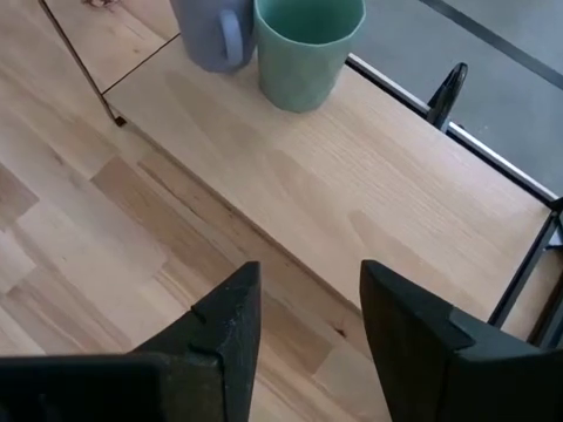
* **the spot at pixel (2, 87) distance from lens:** 41.1 cm.
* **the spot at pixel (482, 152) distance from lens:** 41.3 cm.
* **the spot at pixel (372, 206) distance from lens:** 35.0 cm.
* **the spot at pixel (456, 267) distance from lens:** 33.7 cm.
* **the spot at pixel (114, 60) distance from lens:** 43.7 cm.
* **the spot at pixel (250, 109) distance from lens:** 37.4 cm.
